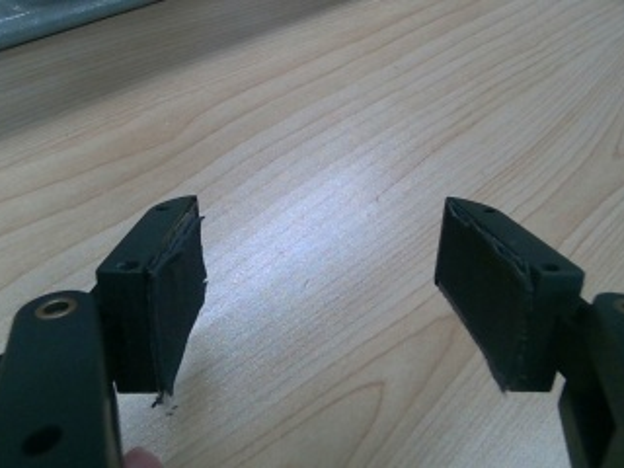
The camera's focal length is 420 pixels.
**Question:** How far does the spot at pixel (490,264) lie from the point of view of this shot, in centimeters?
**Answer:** 8.8 centimeters

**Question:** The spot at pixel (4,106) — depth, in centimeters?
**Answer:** 16.0 centimeters

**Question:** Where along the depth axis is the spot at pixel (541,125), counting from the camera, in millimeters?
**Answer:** 222 millimeters

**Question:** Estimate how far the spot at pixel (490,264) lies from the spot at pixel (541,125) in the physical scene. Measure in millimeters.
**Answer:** 168 millimeters

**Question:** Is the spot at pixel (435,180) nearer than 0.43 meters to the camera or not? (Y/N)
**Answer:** Y

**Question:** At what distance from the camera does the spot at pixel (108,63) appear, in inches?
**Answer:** 7.1 inches

